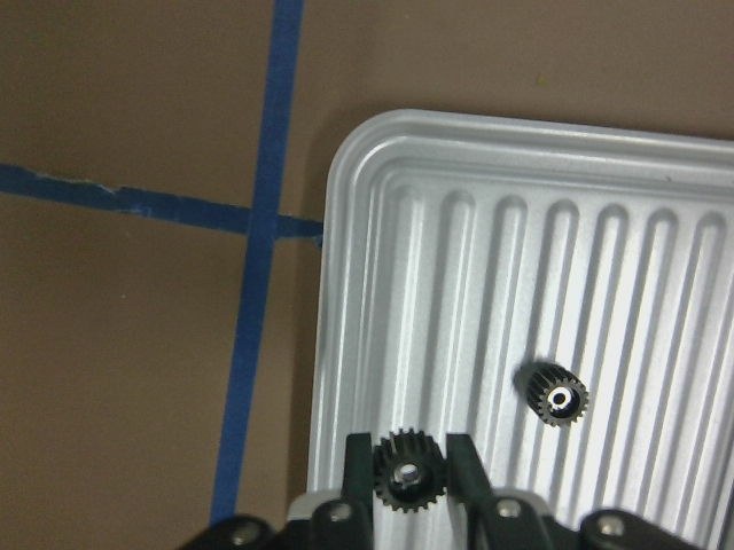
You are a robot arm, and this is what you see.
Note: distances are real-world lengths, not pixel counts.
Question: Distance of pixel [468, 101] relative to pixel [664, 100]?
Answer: Estimated: 2.9 in.

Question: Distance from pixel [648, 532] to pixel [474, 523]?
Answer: Straight line: 1.3 in.

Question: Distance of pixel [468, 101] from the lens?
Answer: Maybe 7.6 in.

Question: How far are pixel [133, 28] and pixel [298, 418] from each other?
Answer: About 6.1 in, straight-line.

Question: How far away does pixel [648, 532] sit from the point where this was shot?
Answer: Somewhere near 4.1 in.

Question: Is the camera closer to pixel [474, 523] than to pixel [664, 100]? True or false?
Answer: true

